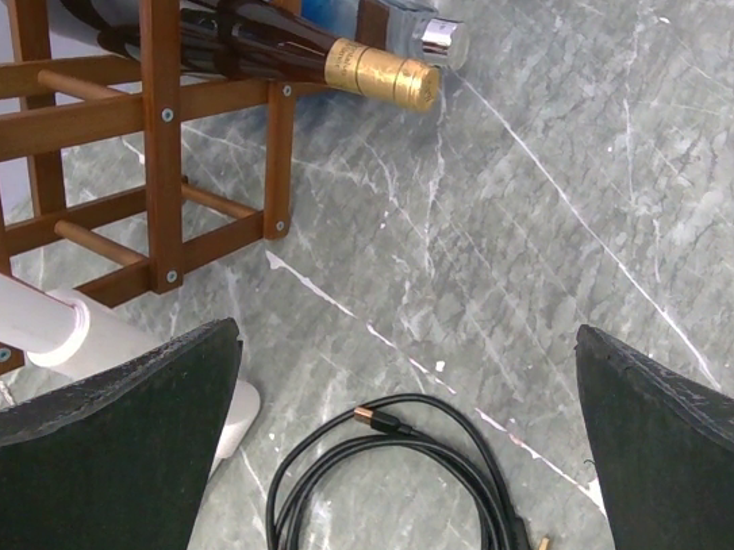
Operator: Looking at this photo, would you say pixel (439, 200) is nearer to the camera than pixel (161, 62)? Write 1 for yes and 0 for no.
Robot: 0
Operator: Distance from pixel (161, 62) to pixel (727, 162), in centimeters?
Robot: 36.9 cm
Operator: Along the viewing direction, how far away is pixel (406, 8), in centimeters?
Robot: 40.6 cm
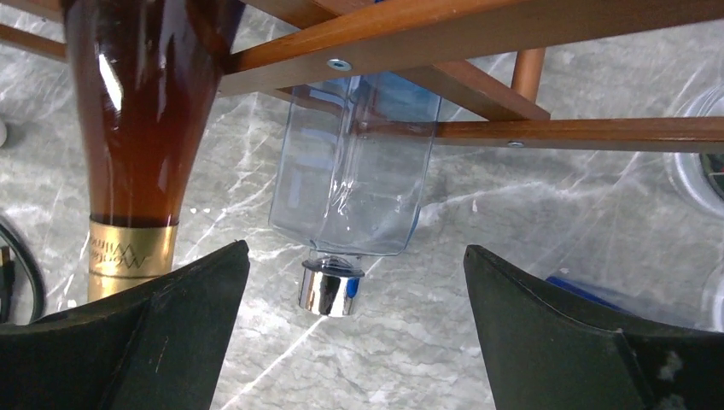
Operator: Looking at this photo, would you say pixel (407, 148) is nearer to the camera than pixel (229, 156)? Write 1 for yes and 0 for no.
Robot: 1
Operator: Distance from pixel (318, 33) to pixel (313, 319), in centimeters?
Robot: 21.4 cm
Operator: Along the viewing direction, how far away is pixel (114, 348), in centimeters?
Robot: 7.2 cm
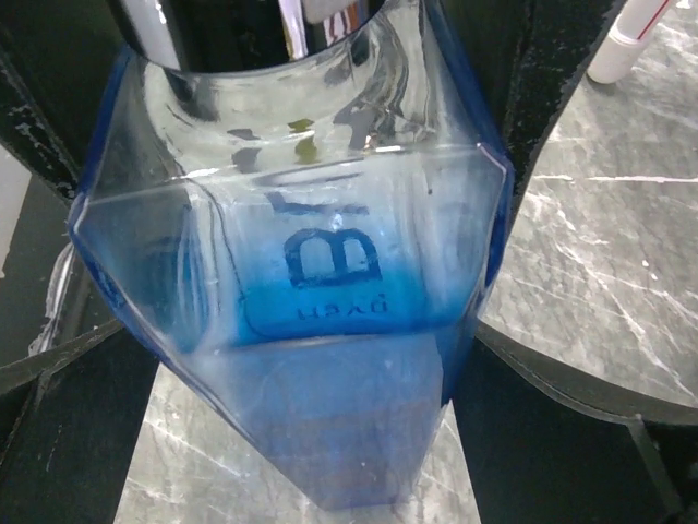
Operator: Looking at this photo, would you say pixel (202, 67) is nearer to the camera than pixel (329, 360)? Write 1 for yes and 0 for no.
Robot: 1
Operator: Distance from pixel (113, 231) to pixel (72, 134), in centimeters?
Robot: 1.9 cm
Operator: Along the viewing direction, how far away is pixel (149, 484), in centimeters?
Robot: 30.1 cm
